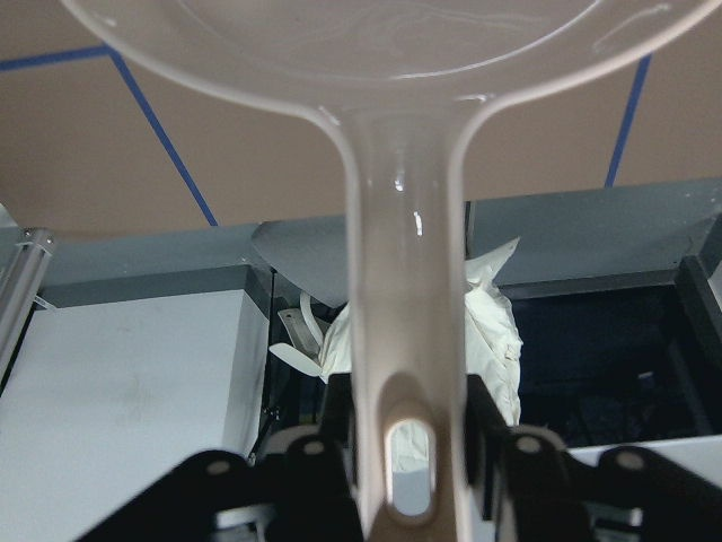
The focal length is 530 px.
**Question:** which is deeper the point at (98, 349) or the point at (583, 183)
**Answer:** The point at (98, 349).

**Question:** which is deeper the point at (132, 338) or the point at (460, 35)
**Answer:** The point at (132, 338).

**Question:** which is deeper the point at (459, 373) or the point at (191, 338)
**Answer:** The point at (191, 338).

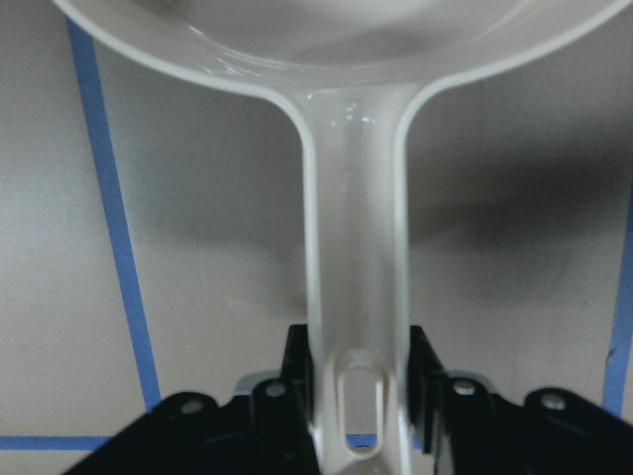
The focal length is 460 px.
**Question:** which is deeper the point at (285, 335) or the point at (580, 164)
**Answer:** The point at (285, 335).

**Question:** which is deeper the point at (605, 17) or the point at (296, 249)
**Answer:** The point at (296, 249).

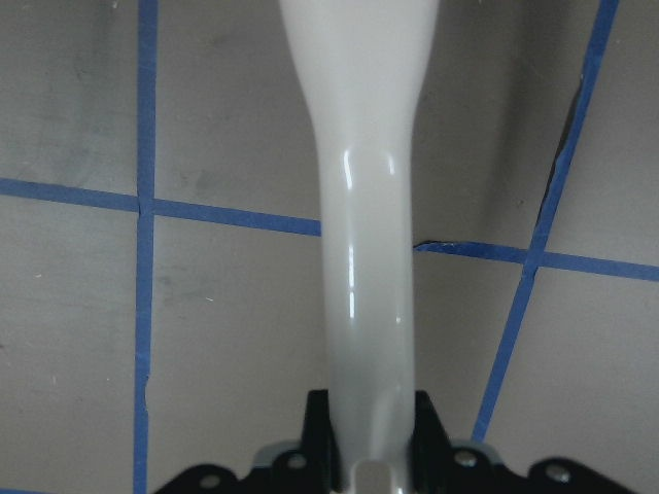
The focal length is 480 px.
**Question:** which is deeper the point at (185, 306) or the point at (84, 100)
**Answer:** The point at (185, 306).

**Question:** which is deeper the point at (407, 459) or the point at (105, 362)
**Answer:** The point at (105, 362).

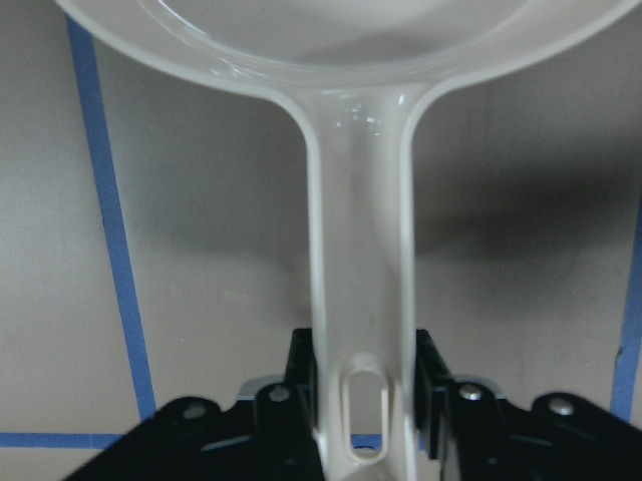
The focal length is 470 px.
**Question:** which is deeper the point at (59, 272) or the point at (349, 95)
**Answer:** The point at (59, 272).

**Question:** which is deeper the point at (65, 369) or the point at (174, 23)
**Answer:** The point at (65, 369).

